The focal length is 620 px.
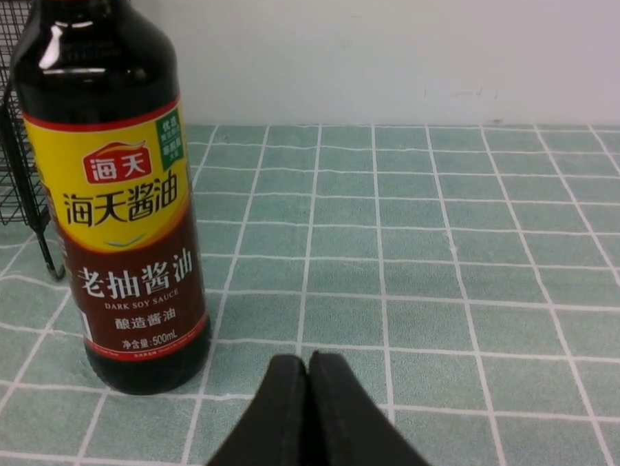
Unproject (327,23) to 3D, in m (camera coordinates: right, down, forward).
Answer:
(0.014, -0.175, 0.526)

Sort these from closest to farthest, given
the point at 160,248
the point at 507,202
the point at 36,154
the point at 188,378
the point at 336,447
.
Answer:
the point at 336,447 → the point at 36,154 → the point at 160,248 → the point at 188,378 → the point at 507,202

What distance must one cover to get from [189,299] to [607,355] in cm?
22.4

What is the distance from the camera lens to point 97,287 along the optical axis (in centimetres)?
26.9

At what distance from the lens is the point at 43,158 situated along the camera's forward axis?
0.763 ft

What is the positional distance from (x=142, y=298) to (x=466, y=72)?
38.1 centimetres

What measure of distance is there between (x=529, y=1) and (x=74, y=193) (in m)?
0.41

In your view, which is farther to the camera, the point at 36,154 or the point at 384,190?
the point at 384,190

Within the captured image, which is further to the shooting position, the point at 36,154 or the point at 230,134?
the point at 230,134

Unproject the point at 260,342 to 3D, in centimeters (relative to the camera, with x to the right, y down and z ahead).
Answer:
(-2.8, 6.2, 35.1)

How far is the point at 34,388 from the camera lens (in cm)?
32.3

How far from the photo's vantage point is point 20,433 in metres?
0.30

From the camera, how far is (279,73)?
1.818ft

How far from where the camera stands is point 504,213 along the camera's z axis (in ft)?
1.50

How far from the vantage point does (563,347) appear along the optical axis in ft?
1.14

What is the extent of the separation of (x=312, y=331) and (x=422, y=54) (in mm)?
291

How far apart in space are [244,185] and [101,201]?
0.852 ft

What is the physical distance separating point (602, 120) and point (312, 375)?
54.6cm

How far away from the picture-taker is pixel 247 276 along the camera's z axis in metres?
0.40

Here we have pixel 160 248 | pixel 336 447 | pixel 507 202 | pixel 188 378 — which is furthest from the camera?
pixel 507 202

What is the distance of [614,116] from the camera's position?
56.5 centimetres

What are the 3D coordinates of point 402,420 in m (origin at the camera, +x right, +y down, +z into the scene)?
(0.045, 0.092, 0.306)

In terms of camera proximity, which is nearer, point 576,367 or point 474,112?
point 576,367
